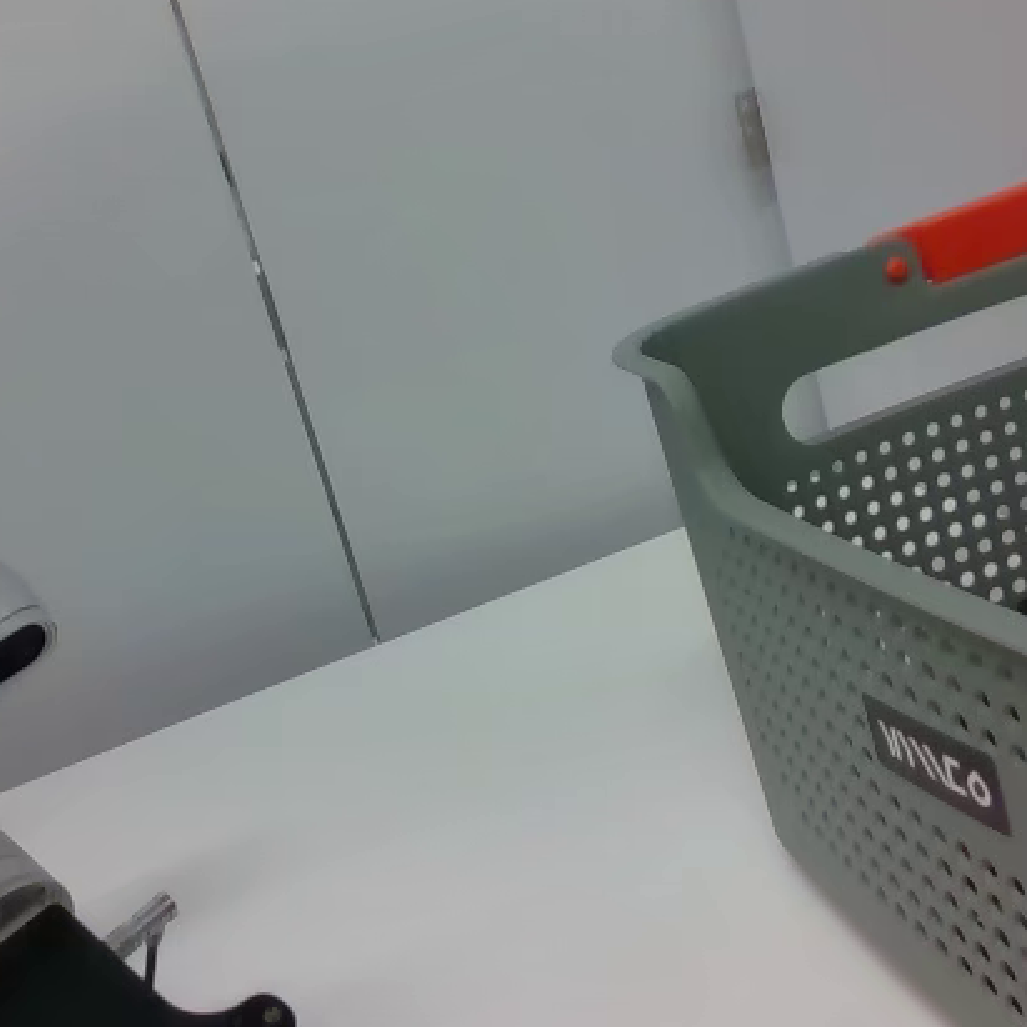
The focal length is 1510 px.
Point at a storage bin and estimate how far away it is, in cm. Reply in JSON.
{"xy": [963, 655], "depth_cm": 35.3}
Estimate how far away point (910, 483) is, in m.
0.574
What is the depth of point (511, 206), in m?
0.880
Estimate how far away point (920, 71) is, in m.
0.731
